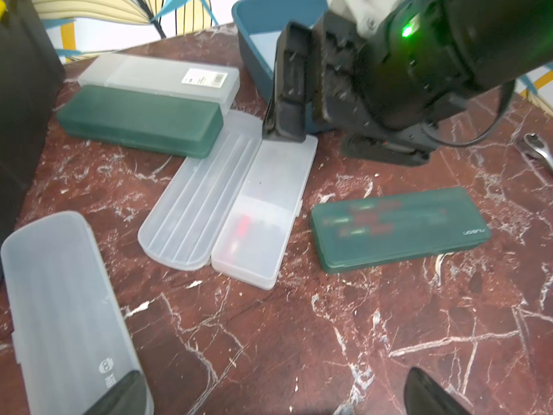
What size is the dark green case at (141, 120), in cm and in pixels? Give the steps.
Actual size ≈ 20.1 cm
Opposite edges: (60, 109), (219, 132)
Size in the image = √((219 - 60)² + (132 - 109)²) = 161 px
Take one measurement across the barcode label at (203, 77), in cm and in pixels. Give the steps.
Actual size ≈ 5.5 cm
Opposite edges: (185, 75), (224, 80)
Size in the image = √((224 - 185)² + (80 - 75)²) = 39 px
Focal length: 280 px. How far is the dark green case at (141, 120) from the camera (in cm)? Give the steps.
Distance = focal length · actual size / size in the image = 280 · 20.1 / 161 = 35.0 cm
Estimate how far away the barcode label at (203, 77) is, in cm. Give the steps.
Distance = focal length · actual size / size in the image = 280 · 5.5 / 39 = 39.5 cm
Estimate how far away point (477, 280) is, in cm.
31.8
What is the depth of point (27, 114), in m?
0.32
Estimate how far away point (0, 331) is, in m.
0.25
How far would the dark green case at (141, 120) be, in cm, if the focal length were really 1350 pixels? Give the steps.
Distance = focal length · actual size / size in the image = 1350 · 20.1 / 161 = 168.5 cm
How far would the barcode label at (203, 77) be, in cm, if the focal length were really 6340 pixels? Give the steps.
Distance = focal length · actual size / size in the image = 6340 · 5.5 / 39 = 894.1 cm
